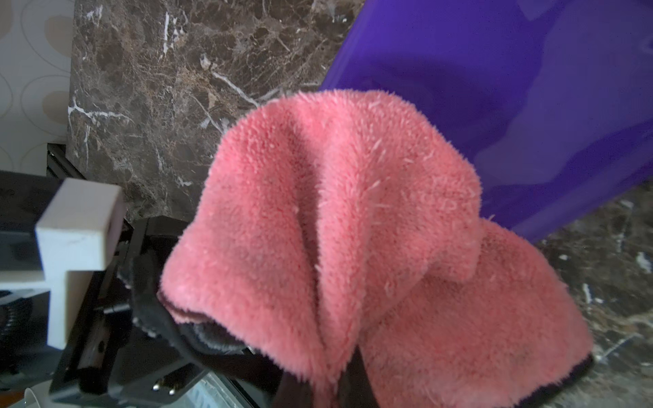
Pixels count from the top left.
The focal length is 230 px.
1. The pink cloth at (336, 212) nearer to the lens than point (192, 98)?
yes
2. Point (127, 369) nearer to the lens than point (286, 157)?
no
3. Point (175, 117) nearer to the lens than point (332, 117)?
no
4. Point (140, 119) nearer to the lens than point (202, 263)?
no
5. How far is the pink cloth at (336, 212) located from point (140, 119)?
0.338 metres or so.
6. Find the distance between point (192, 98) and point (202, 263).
Roughly 0.239 metres.
